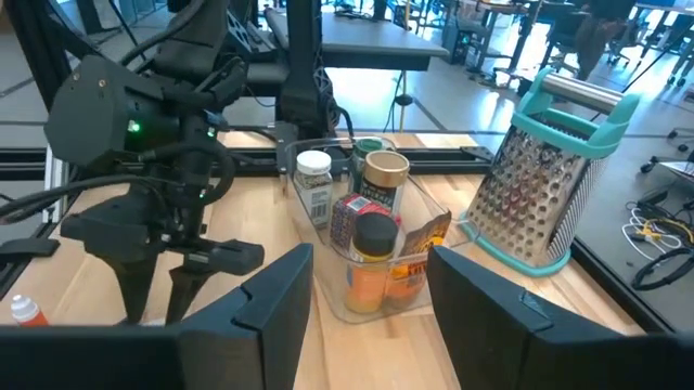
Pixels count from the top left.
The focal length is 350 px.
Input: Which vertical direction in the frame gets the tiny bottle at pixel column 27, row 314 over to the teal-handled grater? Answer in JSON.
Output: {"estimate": "up"}
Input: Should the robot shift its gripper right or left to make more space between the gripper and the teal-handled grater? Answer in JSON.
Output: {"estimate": "left"}
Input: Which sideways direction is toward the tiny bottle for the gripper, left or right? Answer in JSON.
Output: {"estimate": "left"}
